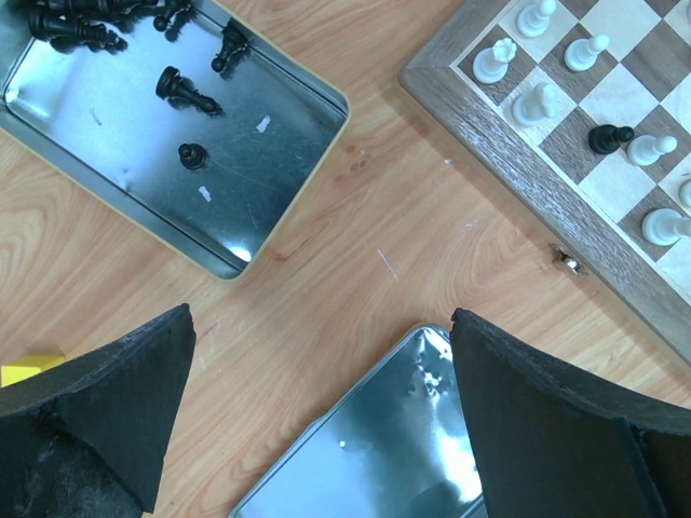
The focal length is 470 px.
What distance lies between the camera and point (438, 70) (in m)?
0.253

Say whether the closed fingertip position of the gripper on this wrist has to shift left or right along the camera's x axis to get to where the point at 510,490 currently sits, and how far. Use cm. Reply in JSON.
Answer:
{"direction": "right", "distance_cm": 4.4}

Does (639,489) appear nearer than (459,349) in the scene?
Yes

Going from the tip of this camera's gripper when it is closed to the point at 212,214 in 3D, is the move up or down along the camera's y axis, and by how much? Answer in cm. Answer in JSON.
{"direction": "up", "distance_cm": 4.6}

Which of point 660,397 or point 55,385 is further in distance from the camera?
point 660,397

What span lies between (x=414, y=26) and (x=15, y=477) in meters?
0.284

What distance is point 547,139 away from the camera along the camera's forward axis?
0.256 metres

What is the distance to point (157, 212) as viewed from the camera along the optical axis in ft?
0.915

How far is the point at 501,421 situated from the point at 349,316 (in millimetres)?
183

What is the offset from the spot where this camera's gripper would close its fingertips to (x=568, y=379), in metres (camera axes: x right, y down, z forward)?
(0.051, 0.005, -0.057)

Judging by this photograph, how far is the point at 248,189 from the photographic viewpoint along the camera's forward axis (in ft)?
0.919

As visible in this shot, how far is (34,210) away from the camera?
0.283 meters

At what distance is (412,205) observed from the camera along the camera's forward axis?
0.930 ft

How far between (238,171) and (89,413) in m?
0.216

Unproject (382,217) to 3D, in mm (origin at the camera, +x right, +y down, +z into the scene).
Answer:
(22, -25, 284)

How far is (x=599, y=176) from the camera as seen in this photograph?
257 mm

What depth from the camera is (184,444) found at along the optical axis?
295 millimetres

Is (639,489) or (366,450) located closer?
(639,489)

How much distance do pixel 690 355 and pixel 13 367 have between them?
1.277 ft

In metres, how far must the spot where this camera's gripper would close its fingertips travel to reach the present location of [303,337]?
0.145

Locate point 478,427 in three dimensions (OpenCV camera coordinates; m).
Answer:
(0.035, 0.044, 0.123)

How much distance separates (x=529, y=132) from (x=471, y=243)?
70 mm

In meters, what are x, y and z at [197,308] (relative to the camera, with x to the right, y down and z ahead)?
(-0.093, 0.031, 0.288)

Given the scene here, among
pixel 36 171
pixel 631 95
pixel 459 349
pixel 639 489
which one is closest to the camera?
pixel 639 489

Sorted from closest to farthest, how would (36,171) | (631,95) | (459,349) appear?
(459,349) < (631,95) < (36,171)

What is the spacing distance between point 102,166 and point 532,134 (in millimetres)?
250

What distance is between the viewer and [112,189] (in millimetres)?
270
